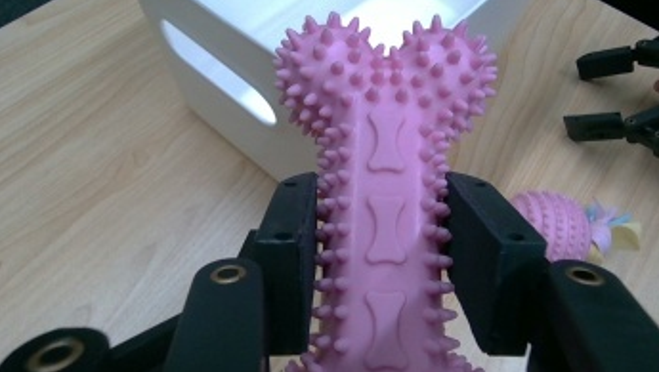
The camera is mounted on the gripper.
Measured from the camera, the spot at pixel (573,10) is 404 mm away.
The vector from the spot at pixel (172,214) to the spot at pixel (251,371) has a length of 256 mm.
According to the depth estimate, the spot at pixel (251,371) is 49 mm from the camera.
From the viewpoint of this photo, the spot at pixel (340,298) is 76 mm away.
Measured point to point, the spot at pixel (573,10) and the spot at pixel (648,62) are 111 mm apart.
